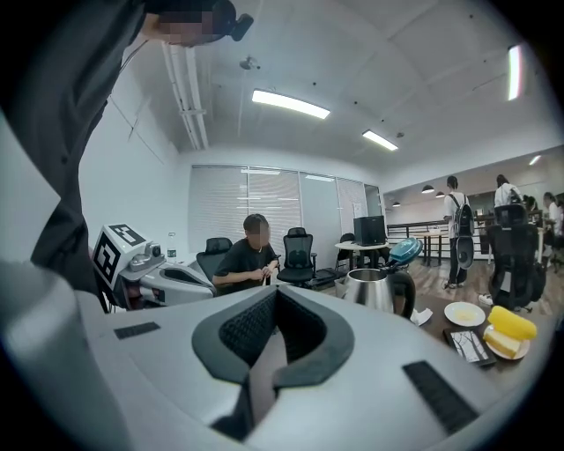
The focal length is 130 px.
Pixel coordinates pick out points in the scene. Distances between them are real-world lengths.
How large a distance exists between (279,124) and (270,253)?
2.992m

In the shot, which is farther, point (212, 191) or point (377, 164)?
point (377, 164)

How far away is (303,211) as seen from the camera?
9.141ft

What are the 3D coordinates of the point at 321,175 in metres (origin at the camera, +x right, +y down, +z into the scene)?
(0.984, -1.122, 3.028)

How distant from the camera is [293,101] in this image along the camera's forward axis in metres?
1.500

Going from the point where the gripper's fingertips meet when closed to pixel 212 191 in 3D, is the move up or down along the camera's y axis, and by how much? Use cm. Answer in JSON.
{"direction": "up", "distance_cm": 62.2}

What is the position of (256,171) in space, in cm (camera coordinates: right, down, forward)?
(-46.8, -102.9, 256.3)

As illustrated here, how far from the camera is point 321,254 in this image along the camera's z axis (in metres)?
2.826

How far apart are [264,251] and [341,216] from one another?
256.9cm

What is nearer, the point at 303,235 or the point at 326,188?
the point at 303,235

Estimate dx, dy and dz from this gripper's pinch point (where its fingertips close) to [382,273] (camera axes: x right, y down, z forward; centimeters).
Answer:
(25.3, 7.0, 15.6)

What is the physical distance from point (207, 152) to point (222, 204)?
1111 millimetres

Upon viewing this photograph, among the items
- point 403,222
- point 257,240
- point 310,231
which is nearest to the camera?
point 257,240

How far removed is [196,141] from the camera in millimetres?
1947

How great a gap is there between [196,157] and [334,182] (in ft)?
10.258

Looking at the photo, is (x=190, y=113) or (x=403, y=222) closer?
(x=190, y=113)

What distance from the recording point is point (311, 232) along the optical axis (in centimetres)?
280.2

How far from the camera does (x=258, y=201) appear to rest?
252.5 centimetres

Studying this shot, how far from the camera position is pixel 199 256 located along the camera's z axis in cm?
121.5

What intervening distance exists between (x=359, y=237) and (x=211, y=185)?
2804 millimetres

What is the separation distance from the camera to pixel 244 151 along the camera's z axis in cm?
249.9

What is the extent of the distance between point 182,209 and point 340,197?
3442 millimetres

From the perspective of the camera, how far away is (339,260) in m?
2.772

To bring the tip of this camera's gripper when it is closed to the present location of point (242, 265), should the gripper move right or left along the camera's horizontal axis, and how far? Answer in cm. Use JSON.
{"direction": "left", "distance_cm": 27.7}

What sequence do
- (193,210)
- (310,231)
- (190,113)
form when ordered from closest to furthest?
(190,113)
(193,210)
(310,231)

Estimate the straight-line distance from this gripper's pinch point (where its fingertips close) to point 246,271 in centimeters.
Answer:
93.5

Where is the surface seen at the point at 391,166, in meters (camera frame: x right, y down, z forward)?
(3.678, -1.834, 3.458)
